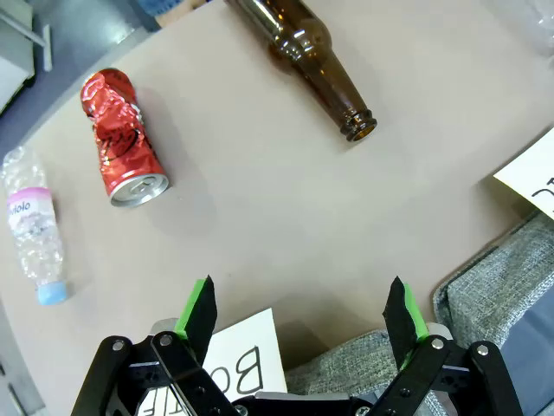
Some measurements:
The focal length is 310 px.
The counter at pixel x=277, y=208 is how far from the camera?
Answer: The depth of the counter at pixel x=277, y=208 is 247 mm.
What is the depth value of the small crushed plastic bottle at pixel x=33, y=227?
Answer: The distance from the camera to the small crushed plastic bottle at pixel x=33, y=227 is 247 mm.
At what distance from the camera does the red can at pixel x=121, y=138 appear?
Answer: The image puts the red can at pixel x=121, y=138 at a depth of 228 mm.
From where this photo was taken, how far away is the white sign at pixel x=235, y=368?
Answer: The distance between the lens and the white sign at pixel x=235, y=368 is 190 mm.
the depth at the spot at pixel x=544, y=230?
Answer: The depth of the spot at pixel x=544, y=230 is 164 mm.
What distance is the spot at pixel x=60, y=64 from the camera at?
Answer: From the viewpoint of this photo, the spot at pixel x=60, y=64 is 1445 mm away.
